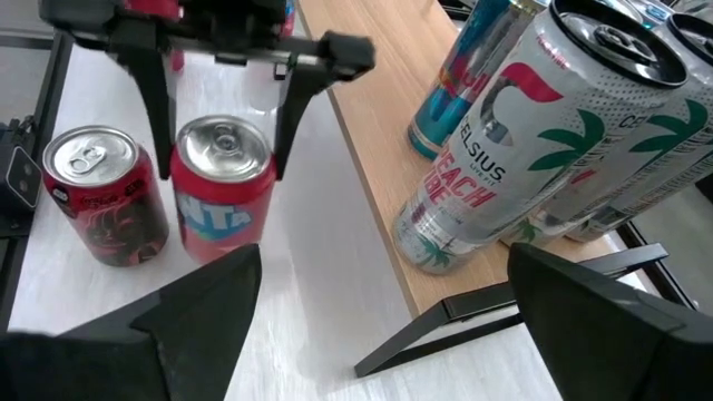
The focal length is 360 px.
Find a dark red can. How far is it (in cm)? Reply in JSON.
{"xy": [106, 195], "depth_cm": 24.1}
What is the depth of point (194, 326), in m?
0.07
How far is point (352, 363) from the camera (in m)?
0.33
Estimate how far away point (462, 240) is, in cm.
19.7
